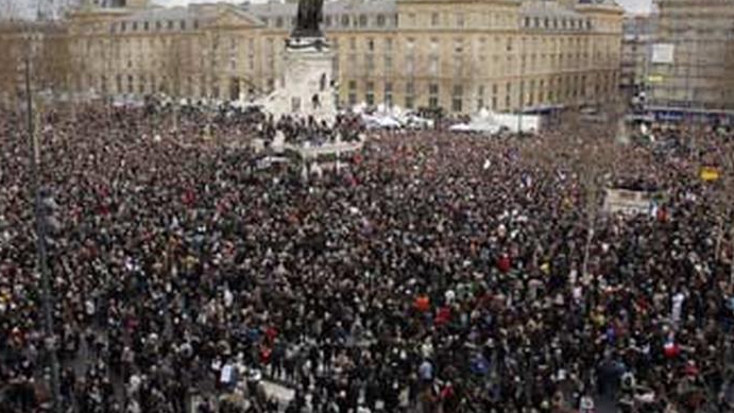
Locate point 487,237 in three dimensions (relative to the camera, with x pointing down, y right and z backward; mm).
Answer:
(1061, 4086, -26870)

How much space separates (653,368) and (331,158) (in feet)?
84.8

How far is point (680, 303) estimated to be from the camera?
69.5 feet

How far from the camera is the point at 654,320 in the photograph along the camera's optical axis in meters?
20.0

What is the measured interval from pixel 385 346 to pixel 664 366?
6149 mm

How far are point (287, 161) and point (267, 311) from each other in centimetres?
2031

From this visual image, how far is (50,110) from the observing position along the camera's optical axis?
230 feet

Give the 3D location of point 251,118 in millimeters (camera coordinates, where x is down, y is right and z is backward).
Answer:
(-7137, -9436, -62044)

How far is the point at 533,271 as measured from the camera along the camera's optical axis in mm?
23975

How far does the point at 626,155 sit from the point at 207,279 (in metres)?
29.2

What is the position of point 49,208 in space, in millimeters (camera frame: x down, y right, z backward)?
(43, -6325, -14980)

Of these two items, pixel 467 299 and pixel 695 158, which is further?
pixel 695 158

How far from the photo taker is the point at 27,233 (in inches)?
1039

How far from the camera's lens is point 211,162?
134ft

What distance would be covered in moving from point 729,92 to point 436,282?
49.4 m

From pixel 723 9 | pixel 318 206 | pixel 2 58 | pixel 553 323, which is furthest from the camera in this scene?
pixel 723 9

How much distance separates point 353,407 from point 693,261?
1295 cm

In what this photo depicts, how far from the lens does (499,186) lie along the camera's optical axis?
114ft

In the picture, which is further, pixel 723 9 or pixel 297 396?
pixel 723 9

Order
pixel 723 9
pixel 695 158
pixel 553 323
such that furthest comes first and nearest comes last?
pixel 723 9 → pixel 695 158 → pixel 553 323

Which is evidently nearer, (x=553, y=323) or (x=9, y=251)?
(x=553, y=323)

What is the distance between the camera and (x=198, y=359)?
18.2 meters

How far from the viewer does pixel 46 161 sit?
4016cm
